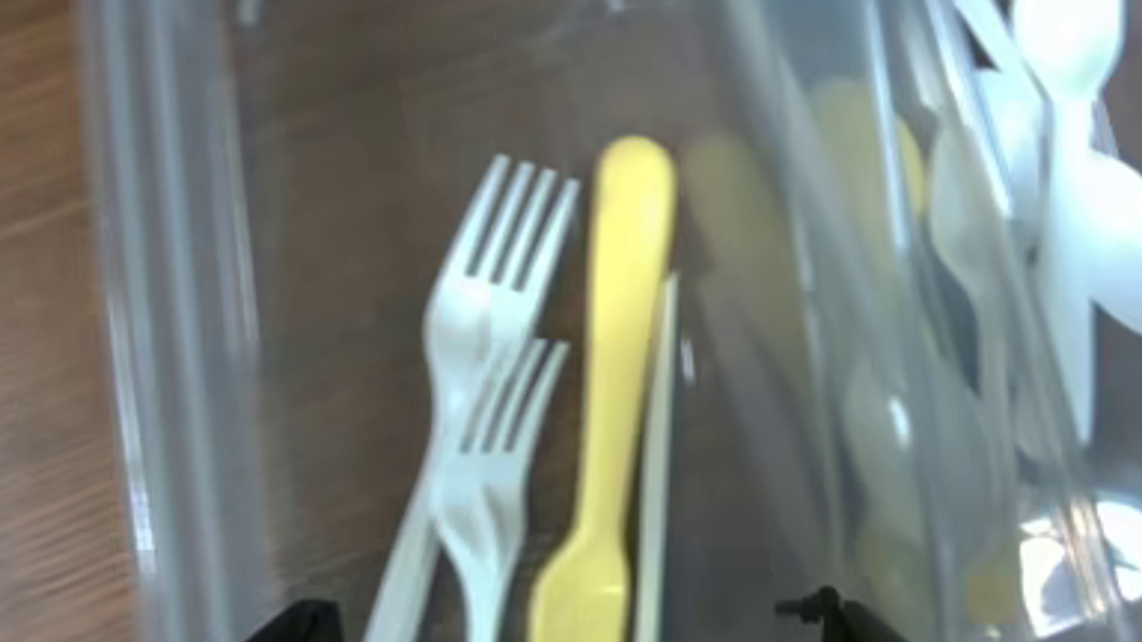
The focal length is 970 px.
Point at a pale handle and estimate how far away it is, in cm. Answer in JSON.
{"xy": [634, 200], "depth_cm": 25.8}
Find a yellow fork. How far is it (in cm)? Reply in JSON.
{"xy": [581, 595], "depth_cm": 25.0}
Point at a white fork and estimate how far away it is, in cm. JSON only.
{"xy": [504, 260], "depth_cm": 25.6}
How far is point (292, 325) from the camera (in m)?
0.243
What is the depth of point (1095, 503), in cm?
29.3
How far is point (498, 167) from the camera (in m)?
0.258
